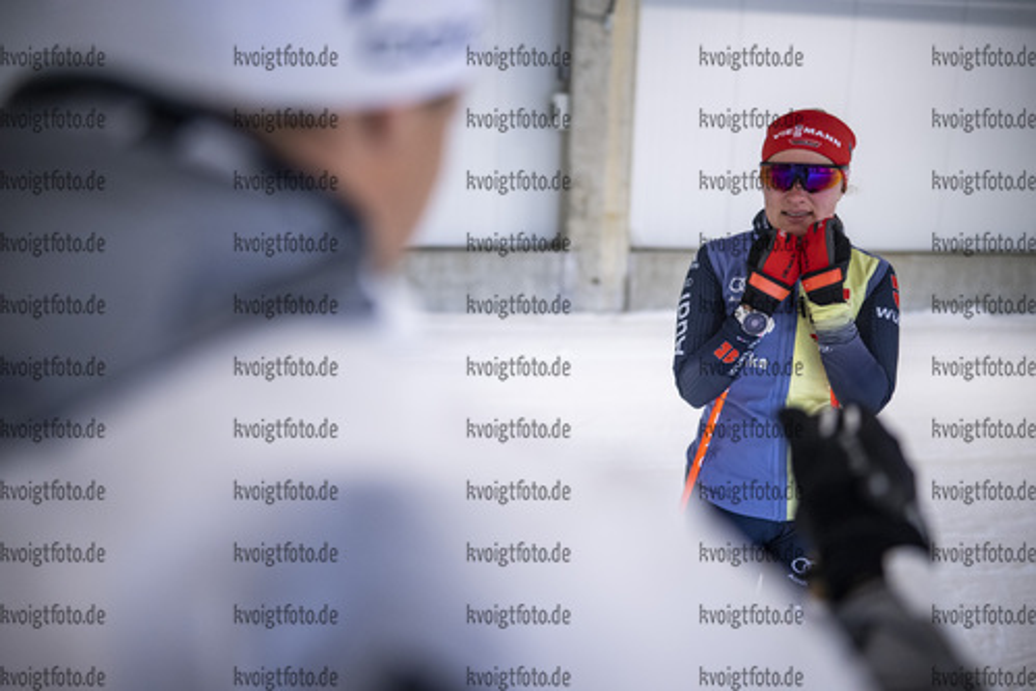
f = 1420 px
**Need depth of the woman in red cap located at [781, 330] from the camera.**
~117.2 inches.

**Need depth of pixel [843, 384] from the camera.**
~114.8 inches.

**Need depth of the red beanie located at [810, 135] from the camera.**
~117.0 inches.

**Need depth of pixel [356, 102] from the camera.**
~74.7 inches.

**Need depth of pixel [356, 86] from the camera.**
~75.0 inches.

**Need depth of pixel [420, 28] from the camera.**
~78.0 inches.

